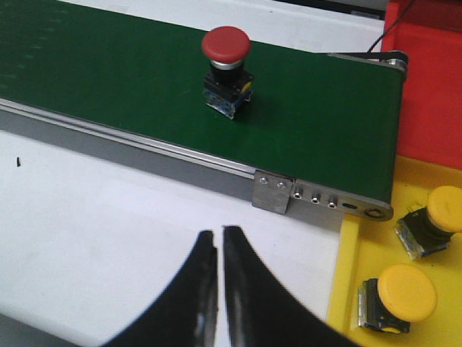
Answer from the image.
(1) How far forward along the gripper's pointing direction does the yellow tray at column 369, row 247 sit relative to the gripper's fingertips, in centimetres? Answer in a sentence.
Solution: Measured along the approach axis, the fingertips are short of the yellow tray at column 369, row 247 by 19.8 cm.
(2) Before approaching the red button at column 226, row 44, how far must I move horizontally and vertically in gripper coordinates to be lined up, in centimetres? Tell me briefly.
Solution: Shift 0.4 cm right and 4.9 cm up.
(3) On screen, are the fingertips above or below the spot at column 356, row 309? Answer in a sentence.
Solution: The fingertips appear above the spot at column 356, row 309 in the photo.
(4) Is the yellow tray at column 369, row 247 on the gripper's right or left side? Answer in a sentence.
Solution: From the hand's current position, the yellow tray at column 369, row 247 is to the right.
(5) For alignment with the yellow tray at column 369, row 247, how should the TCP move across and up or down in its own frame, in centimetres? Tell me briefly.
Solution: The gripper should go 13.6 cm right and 13.0 cm down.
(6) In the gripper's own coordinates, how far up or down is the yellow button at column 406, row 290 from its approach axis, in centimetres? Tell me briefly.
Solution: The gripper should go 10.3 cm down.
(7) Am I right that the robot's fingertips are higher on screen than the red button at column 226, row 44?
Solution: No.
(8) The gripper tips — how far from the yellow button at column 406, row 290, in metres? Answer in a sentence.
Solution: Distance from the claw tips to the yellow button at column 406, row 290 is estimated at 0.194 m.
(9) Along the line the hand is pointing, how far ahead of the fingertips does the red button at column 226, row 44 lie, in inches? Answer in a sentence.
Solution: The along-axis distance from the fingertips to the red button at column 226, row 44 works out to 8.3 in.
